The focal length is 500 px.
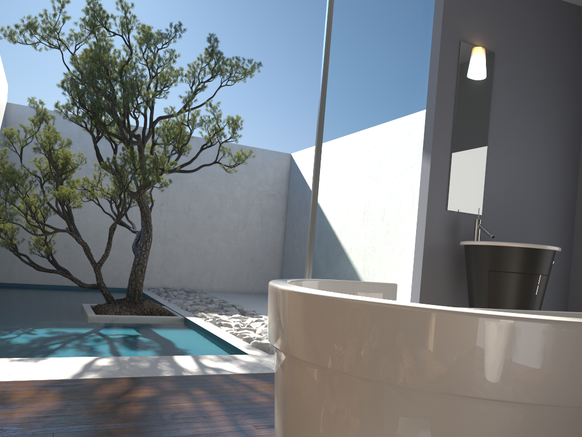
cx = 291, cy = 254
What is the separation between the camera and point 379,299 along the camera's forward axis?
87 centimetres

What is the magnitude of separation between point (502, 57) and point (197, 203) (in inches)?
240

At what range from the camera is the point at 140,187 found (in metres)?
5.17

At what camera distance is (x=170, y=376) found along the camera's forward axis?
2.98 metres

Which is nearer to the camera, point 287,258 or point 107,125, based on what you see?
point 107,125

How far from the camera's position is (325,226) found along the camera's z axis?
3.46 m

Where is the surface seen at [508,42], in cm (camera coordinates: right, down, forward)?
(173, -168, 400)

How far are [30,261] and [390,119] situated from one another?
405 cm

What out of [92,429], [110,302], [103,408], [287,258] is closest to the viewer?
[92,429]

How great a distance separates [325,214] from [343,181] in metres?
0.27

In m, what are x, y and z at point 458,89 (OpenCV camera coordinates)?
(1.26, -1.24, 3.77)

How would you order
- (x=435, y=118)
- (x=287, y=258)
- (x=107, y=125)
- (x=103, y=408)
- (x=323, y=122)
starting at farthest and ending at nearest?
(x=287, y=258) → (x=107, y=125) → (x=435, y=118) → (x=323, y=122) → (x=103, y=408)

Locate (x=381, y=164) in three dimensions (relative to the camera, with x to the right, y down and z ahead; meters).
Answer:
(0.66, -0.66, 3.64)

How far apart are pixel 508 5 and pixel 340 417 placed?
13.6 ft

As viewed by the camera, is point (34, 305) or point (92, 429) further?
point (34, 305)

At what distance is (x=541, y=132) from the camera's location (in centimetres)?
420

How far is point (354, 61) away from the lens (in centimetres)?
351

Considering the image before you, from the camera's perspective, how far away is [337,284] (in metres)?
1.53

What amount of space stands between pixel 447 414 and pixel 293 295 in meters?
0.35

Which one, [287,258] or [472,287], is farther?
[287,258]

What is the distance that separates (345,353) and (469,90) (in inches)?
138

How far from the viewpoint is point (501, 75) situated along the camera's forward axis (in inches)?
156

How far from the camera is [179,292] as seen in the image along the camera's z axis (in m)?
8.20
